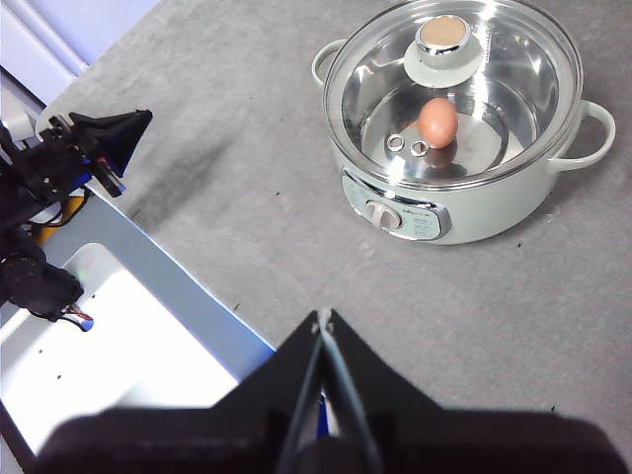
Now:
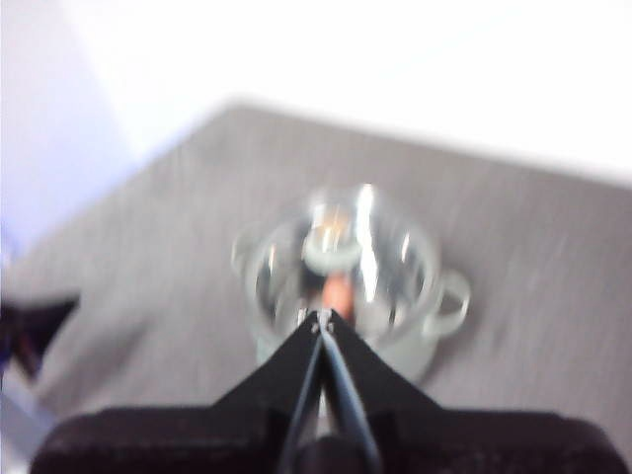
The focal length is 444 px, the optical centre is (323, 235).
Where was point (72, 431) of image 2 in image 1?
on the gripper
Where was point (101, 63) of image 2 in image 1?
out of view
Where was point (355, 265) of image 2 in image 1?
[464, 86]
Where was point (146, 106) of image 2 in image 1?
out of view
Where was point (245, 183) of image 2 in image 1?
out of view
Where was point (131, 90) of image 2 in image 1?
out of view
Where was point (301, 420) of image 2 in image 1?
on the gripper
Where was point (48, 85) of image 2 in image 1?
out of view
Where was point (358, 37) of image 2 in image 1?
out of view
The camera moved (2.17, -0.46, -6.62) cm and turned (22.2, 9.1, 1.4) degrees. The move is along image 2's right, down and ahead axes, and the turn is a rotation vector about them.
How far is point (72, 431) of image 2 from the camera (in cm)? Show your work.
In image 1: it moves with the camera, so can't triangulate
Estimated depth: about 5.3 cm
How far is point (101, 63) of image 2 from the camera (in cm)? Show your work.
In image 1: out of view, so can't triangulate
Estimated depth: about 124.9 cm
